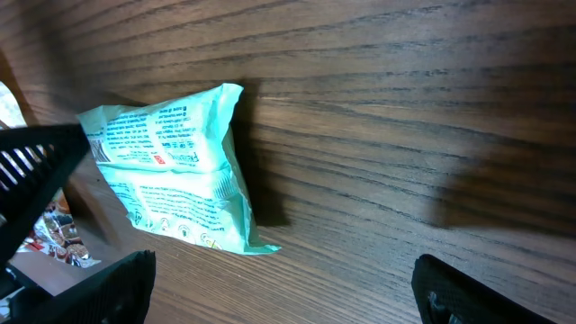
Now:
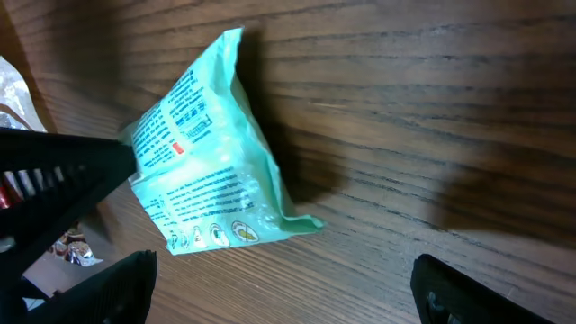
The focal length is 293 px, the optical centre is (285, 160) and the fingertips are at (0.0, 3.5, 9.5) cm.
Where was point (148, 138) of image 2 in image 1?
[127, 139]
